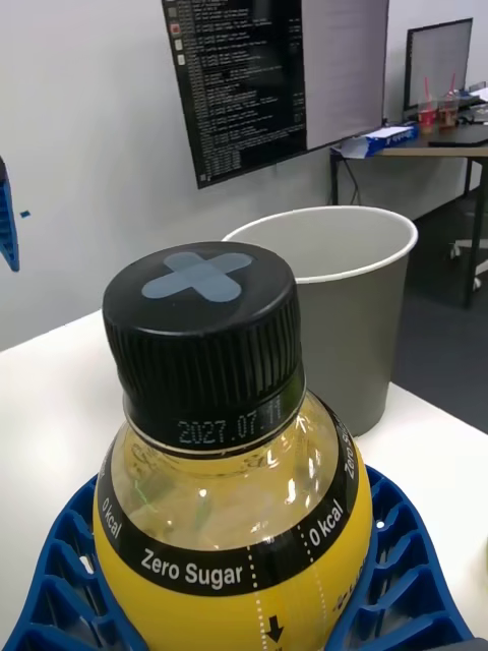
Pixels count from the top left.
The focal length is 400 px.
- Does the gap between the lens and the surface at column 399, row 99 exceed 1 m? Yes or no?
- yes
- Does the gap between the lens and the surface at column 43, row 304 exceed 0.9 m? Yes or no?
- yes
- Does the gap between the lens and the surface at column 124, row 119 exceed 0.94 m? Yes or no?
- yes
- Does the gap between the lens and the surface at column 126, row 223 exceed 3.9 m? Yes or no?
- no
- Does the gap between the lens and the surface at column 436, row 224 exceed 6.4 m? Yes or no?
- no
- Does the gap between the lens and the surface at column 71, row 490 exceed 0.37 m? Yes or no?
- yes
